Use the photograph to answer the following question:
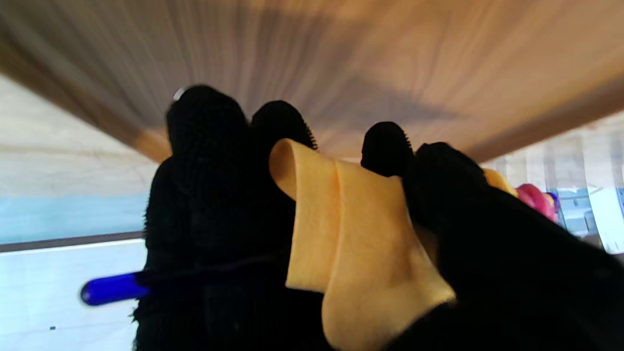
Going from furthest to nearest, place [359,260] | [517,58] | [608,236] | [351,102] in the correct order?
[608,236], [351,102], [517,58], [359,260]

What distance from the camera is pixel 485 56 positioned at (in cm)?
11.1

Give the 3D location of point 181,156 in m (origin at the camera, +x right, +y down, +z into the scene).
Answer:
(-0.029, -0.004, 0.071)

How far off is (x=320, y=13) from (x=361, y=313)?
80 mm

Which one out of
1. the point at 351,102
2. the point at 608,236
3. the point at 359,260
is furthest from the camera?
the point at 608,236

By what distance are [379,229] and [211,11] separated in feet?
0.24

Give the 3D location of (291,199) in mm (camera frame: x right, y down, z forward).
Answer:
(-5, 6, 79)

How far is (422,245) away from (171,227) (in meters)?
0.06

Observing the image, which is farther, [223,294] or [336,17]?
[336,17]

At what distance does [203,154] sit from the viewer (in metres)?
0.07

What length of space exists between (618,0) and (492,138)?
11.1 centimetres

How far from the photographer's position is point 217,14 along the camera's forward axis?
0.09 metres

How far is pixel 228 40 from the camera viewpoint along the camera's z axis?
9.9 centimetres

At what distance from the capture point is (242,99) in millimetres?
134

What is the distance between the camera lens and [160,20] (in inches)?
3.51

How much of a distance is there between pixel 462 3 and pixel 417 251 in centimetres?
7.1

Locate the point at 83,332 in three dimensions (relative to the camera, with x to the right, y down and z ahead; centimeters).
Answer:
(-29.1, 20.0, 40.1)

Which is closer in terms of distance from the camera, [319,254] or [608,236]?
[319,254]

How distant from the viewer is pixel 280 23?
93mm

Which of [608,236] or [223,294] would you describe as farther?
[608,236]

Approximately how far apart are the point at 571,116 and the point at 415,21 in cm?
11.3

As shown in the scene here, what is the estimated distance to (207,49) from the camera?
103 millimetres

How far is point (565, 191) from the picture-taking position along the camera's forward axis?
0.53 m
